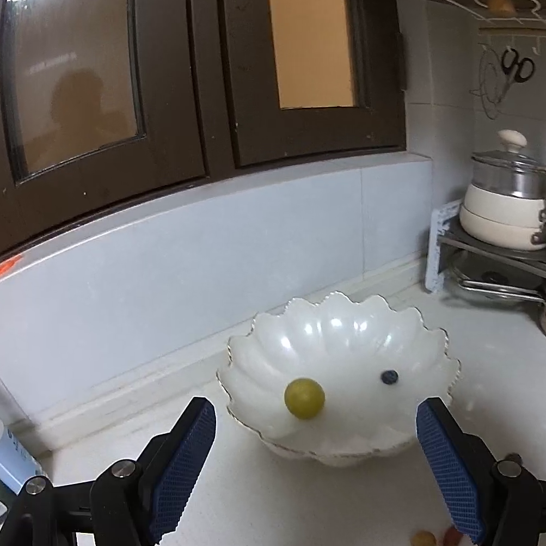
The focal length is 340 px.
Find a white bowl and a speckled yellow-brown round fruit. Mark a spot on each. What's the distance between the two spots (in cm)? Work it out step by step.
White bowl: at (342, 343), depth: about 49.8 cm
Speckled yellow-brown round fruit: at (302, 397), depth: about 37.4 cm
Difference across the image: about 7.4 cm
Depth difference = 49.8 - 37.4 = 12.4 cm
Distance = sqrt(difference across the image^2 + depth difference^2) = sqrt(7.4^2 + 12.4^2) = 14.4 cm
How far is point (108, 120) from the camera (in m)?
0.317
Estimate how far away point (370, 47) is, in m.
0.455
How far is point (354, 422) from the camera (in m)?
0.383
